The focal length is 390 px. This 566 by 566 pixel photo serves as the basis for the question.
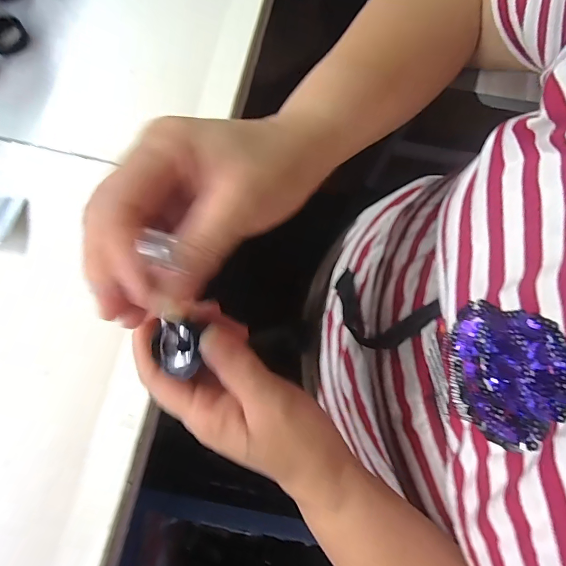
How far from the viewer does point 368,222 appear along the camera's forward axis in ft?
1.275

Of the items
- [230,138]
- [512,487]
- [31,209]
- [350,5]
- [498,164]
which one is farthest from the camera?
[350,5]

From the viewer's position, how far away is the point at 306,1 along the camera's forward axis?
27.82 inches

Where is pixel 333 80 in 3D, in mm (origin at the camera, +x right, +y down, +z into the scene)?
(25, -104, 198)

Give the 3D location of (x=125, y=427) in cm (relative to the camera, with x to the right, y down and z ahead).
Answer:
(-9.8, 8.9, 23.5)

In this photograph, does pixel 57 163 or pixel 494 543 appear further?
pixel 57 163

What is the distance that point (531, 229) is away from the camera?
0.678 feet

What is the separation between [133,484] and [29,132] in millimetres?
255

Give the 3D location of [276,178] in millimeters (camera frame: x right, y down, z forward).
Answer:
(-3, -45, 165)

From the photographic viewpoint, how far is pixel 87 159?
0.265 meters

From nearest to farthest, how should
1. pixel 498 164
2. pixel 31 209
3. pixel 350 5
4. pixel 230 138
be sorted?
pixel 230 138
pixel 498 164
pixel 31 209
pixel 350 5

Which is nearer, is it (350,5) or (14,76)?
(14,76)

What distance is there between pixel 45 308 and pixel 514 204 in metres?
0.294

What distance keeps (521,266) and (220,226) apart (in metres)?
0.155

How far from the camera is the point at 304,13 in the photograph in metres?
0.725

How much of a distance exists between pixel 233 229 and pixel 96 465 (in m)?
0.180

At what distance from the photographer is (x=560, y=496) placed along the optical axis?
0.584 feet

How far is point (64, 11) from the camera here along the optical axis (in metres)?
0.292

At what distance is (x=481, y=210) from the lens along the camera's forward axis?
0.227m

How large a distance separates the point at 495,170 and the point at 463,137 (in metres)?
0.729

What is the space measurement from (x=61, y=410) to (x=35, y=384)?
0.025 m

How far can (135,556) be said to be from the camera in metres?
0.477
